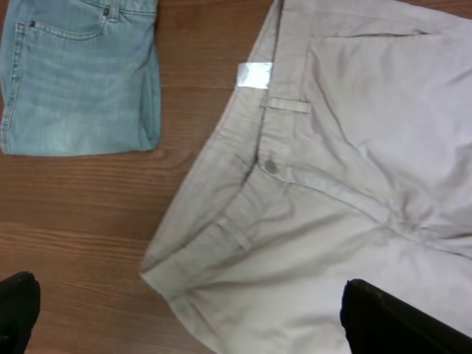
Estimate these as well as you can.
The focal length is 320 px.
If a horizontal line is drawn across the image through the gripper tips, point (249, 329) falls below it.
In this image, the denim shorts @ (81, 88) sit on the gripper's left.
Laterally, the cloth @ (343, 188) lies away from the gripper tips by 19 centimetres to the right.
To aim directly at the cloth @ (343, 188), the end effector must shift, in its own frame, down.
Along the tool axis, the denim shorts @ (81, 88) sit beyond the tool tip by 37 centimetres.
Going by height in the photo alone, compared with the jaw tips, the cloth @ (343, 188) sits higher.
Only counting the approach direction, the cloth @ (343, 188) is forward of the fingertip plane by 28 centimetres.
